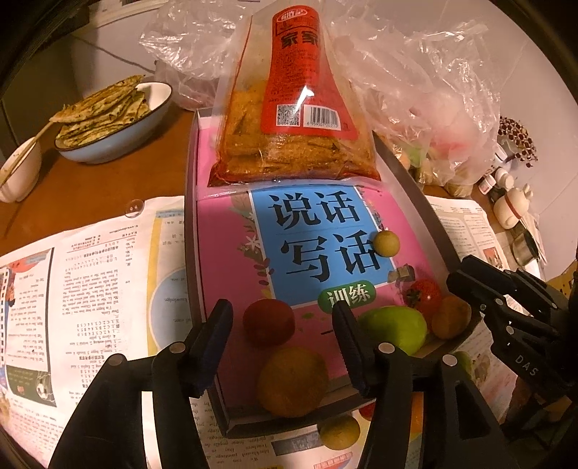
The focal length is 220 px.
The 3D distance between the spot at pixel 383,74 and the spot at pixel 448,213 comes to 21.7 cm.
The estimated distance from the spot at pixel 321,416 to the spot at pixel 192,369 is 7.6 cm.
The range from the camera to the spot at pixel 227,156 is 18.9 cm.
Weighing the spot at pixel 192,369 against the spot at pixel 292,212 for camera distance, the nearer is the spot at pixel 192,369.
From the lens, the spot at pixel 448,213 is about 26.4 cm away.
